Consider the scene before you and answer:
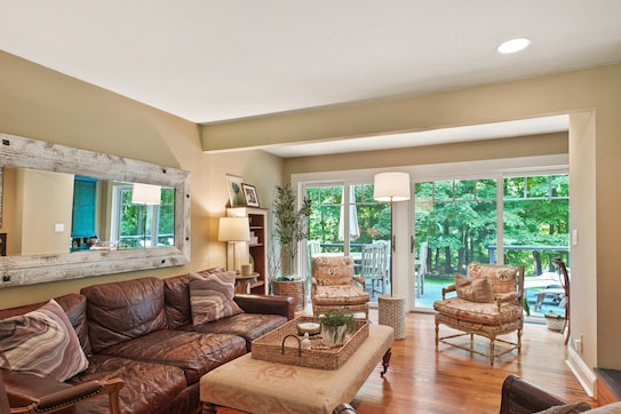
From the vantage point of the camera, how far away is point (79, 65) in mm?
2576

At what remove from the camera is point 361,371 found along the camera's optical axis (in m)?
2.01

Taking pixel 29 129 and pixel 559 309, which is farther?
pixel 559 309

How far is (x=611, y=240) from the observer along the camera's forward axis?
7.78ft

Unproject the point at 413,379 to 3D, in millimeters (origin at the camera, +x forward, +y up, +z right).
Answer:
(2795, -1425, 853)

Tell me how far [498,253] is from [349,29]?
3893 millimetres

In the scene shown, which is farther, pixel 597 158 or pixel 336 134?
pixel 336 134

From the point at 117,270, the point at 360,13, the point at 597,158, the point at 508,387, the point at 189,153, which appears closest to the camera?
the point at 508,387

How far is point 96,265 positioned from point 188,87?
65.0 inches

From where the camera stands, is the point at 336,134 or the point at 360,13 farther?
the point at 336,134

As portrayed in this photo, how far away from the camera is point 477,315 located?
127 inches

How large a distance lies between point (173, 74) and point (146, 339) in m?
2.02

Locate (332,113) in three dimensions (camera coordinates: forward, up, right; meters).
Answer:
(3.39, 0.90, 0.21)

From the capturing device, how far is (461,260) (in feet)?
16.0

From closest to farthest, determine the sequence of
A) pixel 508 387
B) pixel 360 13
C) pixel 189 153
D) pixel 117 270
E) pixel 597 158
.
pixel 508 387
pixel 360 13
pixel 597 158
pixel 117 270
pixel 189 153

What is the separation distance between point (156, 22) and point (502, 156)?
4.30 metres

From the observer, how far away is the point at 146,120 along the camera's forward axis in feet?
11.1

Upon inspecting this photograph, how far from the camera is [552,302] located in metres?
4.41

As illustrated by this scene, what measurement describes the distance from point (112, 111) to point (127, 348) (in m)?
1.98

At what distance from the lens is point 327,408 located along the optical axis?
1.62 metres

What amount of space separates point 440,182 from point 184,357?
4103 millimetres

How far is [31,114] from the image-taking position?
8.36 feet

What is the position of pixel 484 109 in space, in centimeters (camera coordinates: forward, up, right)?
(279, 79, 141)
